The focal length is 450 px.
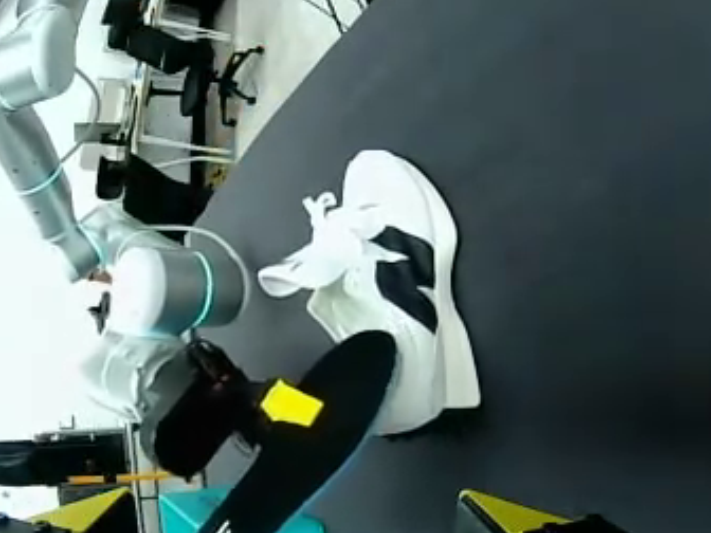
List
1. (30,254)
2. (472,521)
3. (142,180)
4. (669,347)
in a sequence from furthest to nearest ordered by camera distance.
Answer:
(30,254), (142,180), (669,347), (472,521)

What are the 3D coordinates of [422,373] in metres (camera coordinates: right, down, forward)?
(0.054, 0.084, 0.349)

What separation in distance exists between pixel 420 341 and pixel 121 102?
13.297 ft

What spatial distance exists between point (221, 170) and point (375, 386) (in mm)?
3367

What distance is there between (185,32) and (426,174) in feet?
13.912

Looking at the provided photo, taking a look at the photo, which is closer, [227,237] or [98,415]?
[227,237]

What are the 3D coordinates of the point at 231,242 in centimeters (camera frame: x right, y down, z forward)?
(-26.0, -5.5, 92.1)

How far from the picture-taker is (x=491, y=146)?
1.281ft

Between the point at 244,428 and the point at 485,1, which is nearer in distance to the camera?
the point at 244,428

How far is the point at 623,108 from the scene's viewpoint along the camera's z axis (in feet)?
0.933

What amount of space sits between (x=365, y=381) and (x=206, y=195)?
2.559m

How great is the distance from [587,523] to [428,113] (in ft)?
1.478

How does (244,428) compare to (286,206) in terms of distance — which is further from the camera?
(286,206)

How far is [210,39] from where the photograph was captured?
3.784m

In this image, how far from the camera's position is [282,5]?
2.796 m

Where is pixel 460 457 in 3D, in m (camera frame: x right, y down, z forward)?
(0.102, 0.174, 0.381)

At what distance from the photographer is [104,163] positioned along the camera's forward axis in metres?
2.000

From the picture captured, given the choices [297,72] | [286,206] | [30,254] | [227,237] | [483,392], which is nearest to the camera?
[483,392]

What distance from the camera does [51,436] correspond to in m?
2.174

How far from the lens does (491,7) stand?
389 mm

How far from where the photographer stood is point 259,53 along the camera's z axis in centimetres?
304.8

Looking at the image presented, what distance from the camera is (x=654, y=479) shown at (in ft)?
0.761

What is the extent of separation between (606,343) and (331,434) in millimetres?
209
